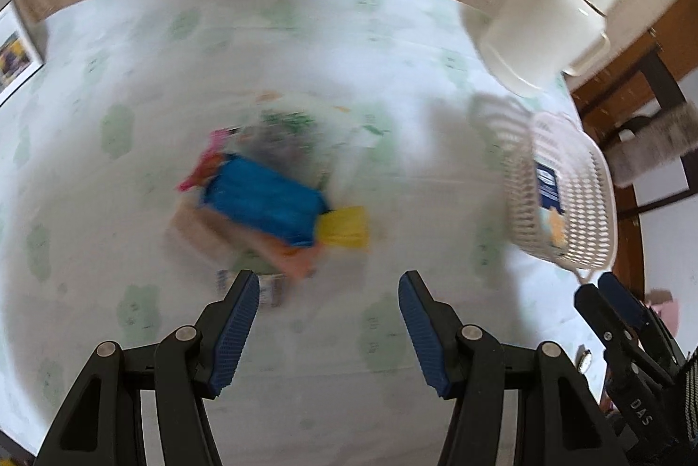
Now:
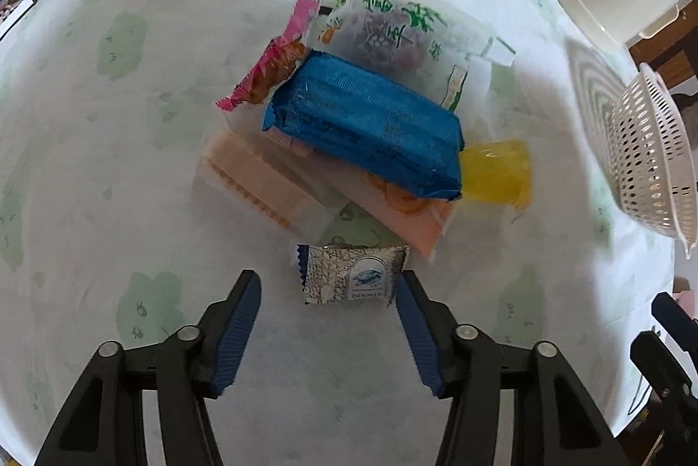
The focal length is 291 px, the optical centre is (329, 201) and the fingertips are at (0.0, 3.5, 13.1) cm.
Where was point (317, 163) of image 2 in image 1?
[232, 223]
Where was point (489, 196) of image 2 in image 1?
[344, 244]
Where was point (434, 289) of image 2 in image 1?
[310, 303]
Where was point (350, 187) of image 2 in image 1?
[251, 238]
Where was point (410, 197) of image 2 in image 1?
[286, 245]
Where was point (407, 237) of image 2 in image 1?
[285, 269]
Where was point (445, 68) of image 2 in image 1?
[315, 157]
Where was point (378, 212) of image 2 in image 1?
[268, 254]
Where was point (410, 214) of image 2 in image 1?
[289, 255]
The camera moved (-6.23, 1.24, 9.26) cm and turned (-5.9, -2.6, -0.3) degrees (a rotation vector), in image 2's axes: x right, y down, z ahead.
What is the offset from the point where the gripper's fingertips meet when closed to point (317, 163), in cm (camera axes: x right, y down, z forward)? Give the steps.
Same point in image 1: (232, 223)
Lens distortion: too large to triangulate
Depth ~ 13.7 cm
Right of the camera = (x - centre x) * depth / focal length = (317 - 329) * 13.7 / 291 = -0.6 cm
Down from the camera = (y - centre y) * depth / focal length = (163 - 201) * 13.7 / 291 = -1.8 cm
Offset = (right, down, depth) - fingertips = (-0.6, -1.8, 13.7) - (0.0, 3.5, 13.1) = (-0.6, -5.3, 0.6) cm
Between the fingers? no
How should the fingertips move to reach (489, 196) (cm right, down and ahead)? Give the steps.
Same point in image 1: (344, 244)
Lens distortion: too large to triangulate
Depth ~ 13.6 cm
Right of the camera ~ 8.3 cm
Down from the camera ~ -0.3 cm
Offset = (right, down, depth) - fingertips = (8.3, -0.3, 13.6) - (0.0, 3.5, 13.1) = (8.3, -3.8, 0.5) cm
Between the fingers? no
